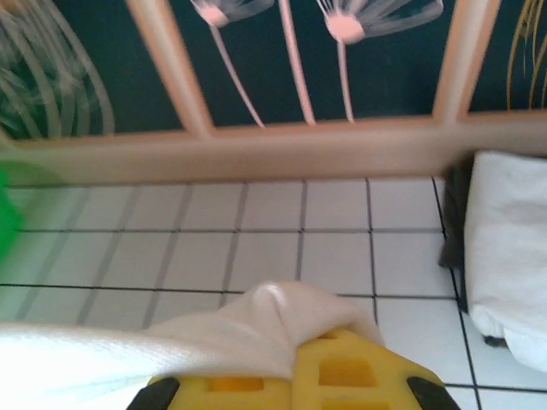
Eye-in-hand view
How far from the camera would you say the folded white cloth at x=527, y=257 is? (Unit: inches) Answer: 14 in
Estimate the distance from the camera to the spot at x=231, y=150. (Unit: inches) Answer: 22 in
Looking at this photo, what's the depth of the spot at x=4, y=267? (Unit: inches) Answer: 23 in
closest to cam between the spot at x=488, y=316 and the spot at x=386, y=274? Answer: the spot at x=488, y=316
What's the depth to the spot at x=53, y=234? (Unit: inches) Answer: 24 in
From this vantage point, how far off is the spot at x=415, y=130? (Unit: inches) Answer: 20 in
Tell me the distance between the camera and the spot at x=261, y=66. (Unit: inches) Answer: 18 in
